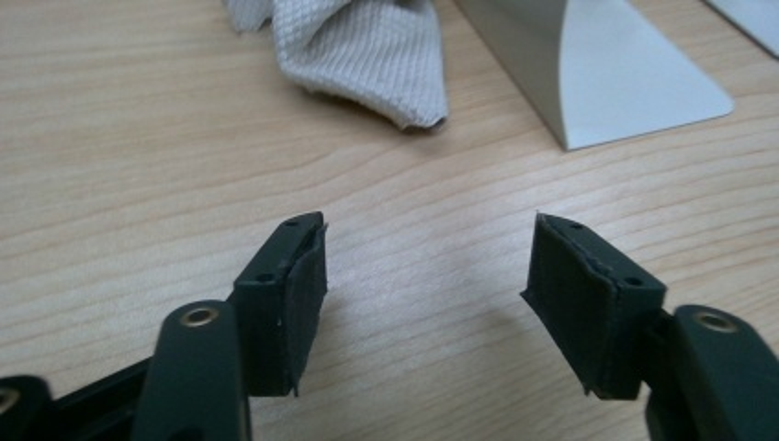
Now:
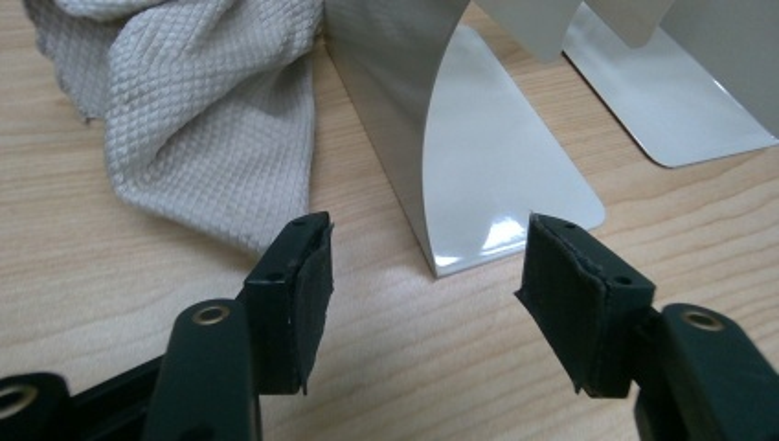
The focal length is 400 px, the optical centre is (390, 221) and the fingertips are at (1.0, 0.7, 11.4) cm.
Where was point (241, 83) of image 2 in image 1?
out of view
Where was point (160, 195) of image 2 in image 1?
[320, 68]
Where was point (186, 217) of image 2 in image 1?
[344, 84]
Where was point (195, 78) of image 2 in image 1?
out of view
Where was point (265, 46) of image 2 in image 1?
out of view
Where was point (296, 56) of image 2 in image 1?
out of view
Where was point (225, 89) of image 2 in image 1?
out of view
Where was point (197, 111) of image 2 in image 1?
[346, 0]
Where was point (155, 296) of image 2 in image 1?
[312, 157]
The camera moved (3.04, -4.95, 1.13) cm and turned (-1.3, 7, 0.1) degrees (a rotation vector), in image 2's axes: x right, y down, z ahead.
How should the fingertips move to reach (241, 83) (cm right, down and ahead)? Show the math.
Match in image 1: out of view, so can't triangulate
Depth ≈ 14.9 cm
Right of the camera = (x − centre x) × depth ÷ focal length = (241 − 390) × 14.9 ÷ 400 = -5.6 cm
Down from the camera = (y − centre y) × depth ÷ focal length = (83 − 221) × 14.9 ÷ 400 = -5.1 cm
From the fingertips = (right, down, depth) − fingertips = (-5.6, -5.1, 14.9) − (1.0, 0.7, 11.4) = (-6.6, -5.8, 3.5) cm
Between the fingers? no
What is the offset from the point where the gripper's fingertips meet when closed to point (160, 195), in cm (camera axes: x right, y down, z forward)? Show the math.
Match in image 1: (320, 68)
Lens distortion: small
Corrected for the turn = (320, 68) rotated by (1.3, -7, -0.1) degrees = (267, 53)
Parallax in y = 53 − 195 = -142 px
Pixels from centre = 53 − 221 = -168 px
Depth = (focal length × move down − pixels from centre × move ahead) ÷ parallax = (400 × (-4.95) − (-168) × 1.13) ÷ (-142) = (-1980 − (-189.84)) ÷ (-142) = -1790.16 ÷ (-142) = 12.6 cm
Right of the camera = (x − centre x) × depth ÷ focal length = (160 − 390) × 12.6 ÷ 400 = -7.2 cm
Down from the camera = (y − centre y) × depth ÷ focal length = (195 − 221) × 12.6 ÷ 400 = -0.8 cm
From the fingertips = (right, down, depth) − fingertips = (-7.2, -0.8, 12.6) − (1.0, 0.7, 11.4) = (-8.2, -1.5, 1.2) cm
Between the fingers? no
